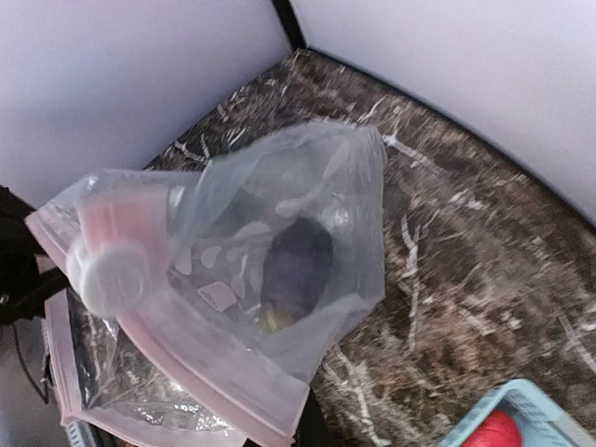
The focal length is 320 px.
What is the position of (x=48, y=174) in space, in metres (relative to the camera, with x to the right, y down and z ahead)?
(-0.508, -0.105, 0.537)

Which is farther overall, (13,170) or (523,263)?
(13,170)

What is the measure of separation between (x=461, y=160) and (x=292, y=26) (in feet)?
1.623

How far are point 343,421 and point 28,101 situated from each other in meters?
0.718

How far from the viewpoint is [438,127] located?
1.432 feet

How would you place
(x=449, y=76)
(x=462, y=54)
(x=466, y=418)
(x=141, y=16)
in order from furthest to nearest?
1. (x=141, y=16)
2. (x=449, y=76)
3. (x=462, y=54)
4. (x=466, y=418)

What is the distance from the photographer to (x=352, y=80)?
545 mm

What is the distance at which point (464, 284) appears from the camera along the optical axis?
32.8 centimetres

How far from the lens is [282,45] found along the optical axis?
679 mm

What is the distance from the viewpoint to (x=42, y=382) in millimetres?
454

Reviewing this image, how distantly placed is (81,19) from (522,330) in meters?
0.804

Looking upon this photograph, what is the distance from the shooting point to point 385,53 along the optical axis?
48.7 cm

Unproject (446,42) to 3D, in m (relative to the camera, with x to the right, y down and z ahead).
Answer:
(0.217, -0.251, 0.355)

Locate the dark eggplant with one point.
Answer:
[296, 261]

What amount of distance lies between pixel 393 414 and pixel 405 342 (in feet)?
0.272

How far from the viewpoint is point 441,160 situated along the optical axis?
0.410 metres

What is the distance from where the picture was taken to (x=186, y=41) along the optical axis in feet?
1.811

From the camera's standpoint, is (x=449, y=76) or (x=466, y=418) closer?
(x=466, y=418)
